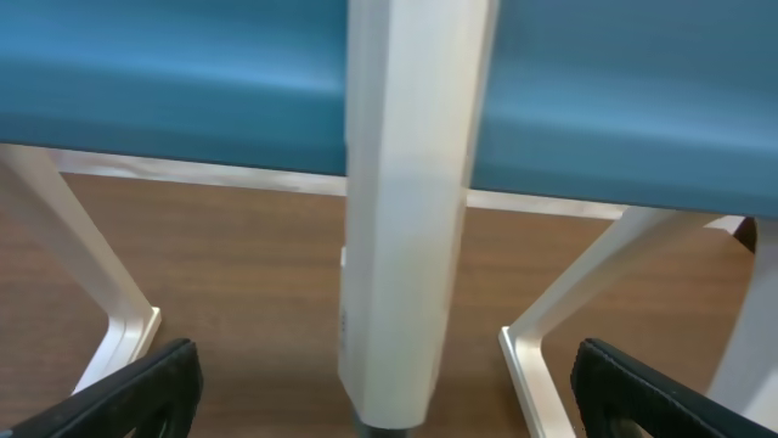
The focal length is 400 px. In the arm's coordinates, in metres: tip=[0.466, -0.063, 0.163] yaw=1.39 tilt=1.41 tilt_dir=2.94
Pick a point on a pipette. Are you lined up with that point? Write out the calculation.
Pipette: pixel (413, 207)
Going straight down, the gripper lands at: (388, 343)
Offset right in the image ≈ -0.001 m
Offset up in the image ≈ -0.004 m
Image right, in the arm's axes = (cos(yaw), sin(yaw)) = (cos(1.39), sin(1.39)) = (0.180, 0.984)
Image up, in the arm's axes = (-sin(yaw), cos(yaw)) = (-0.984, 0.180)
Move = offset right × image right + offset up × image up = -0.001 × (0.180, 0.984) + (-0.004) × (-0.984, 0.180) = (0.004, -0.002) m
Target = tip + move = (0.466, -0.063) + (0.004, -0.002) = (0.470, -0.065) m
Length of the move = √(0.004² + (-0.002)²) = 0.004 m
Lined up (within 0.02 m)? 0.004 < 0.02, so yes
